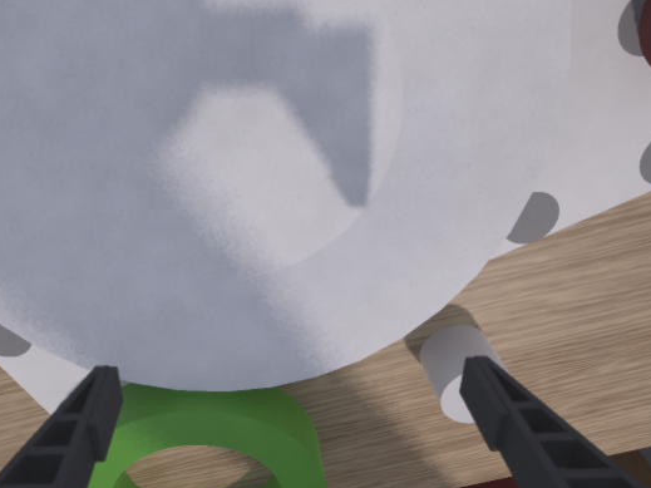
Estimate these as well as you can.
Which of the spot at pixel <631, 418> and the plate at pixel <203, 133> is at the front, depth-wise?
the plate at pixel <203, 133>
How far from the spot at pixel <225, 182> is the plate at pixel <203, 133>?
18 millimetres
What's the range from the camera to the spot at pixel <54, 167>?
162 millimetres
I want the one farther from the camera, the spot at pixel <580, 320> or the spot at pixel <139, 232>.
the spot at pixel <580, 320>
